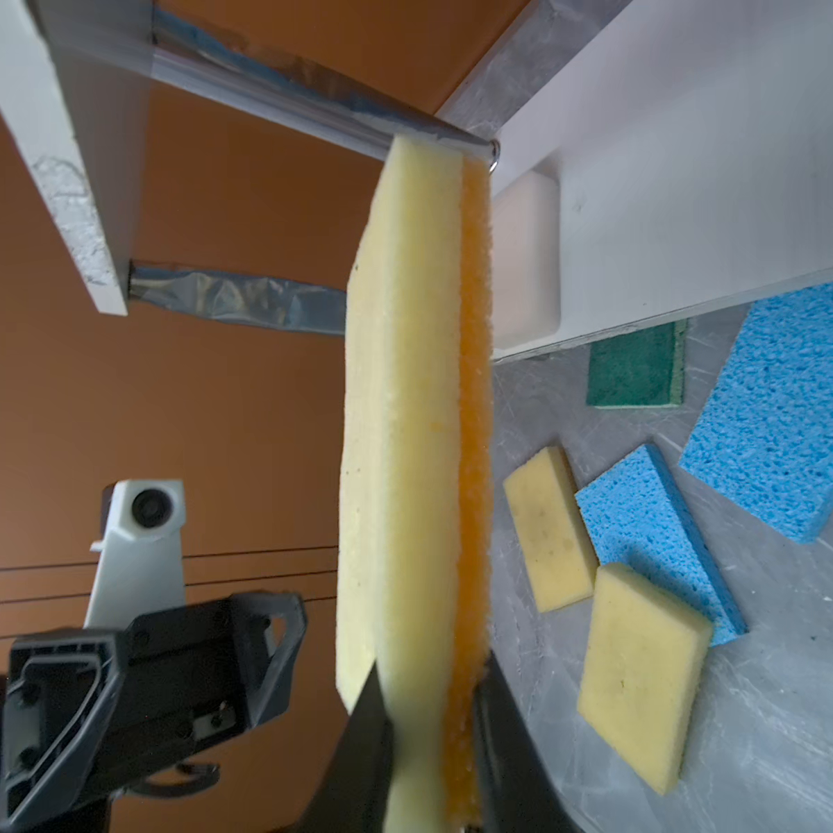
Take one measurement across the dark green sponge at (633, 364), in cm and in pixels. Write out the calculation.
Real span ≈ 6.7 cm
Opposite edges: (589, 364), (683, 364)
Span in pixels = 683 − 589 = 94 px
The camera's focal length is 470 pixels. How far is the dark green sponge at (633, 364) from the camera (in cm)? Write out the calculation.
Distance from the camera = focal length × real span / span in pixels = 470 × 6.7 / 94 = 33.5 cm
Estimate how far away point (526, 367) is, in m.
0.466
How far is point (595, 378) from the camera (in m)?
0.361
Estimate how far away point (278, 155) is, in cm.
70.2
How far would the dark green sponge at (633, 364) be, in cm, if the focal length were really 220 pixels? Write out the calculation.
Distance from the camera = focal length × real span / span in pixels = 220 × 6.7 / 94 = 15.7 cm
